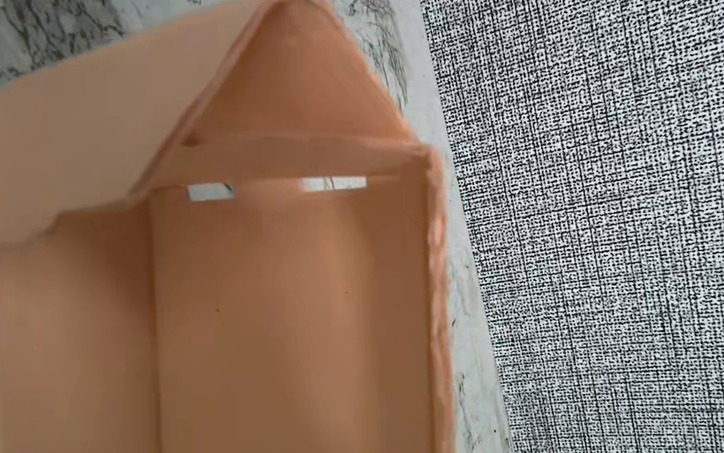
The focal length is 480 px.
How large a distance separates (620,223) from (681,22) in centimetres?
15.9

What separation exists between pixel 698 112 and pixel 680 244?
0.10 metres

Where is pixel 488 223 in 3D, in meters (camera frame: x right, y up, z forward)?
(0.125, 0.004, 0.456)

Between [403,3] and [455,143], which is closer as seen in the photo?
[403,3]

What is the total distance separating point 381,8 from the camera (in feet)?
1.16

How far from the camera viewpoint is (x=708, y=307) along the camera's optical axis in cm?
37.0

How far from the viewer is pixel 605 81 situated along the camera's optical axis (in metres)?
0.38

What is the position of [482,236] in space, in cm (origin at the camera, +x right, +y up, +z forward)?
(12.0, -0.9, 46.1)

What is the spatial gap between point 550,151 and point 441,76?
0.401 feet

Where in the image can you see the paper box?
[266,343]

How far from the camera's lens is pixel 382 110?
0.09 m

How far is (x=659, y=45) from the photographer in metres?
0.36

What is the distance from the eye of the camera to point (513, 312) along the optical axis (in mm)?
459

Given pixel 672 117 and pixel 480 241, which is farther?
pixel 480 241

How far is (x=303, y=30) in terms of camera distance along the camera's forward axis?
0.08 metres

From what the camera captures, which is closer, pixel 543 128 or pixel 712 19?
pixel 712 19

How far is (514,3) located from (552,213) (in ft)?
0.59

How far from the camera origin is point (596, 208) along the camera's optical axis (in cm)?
40.6
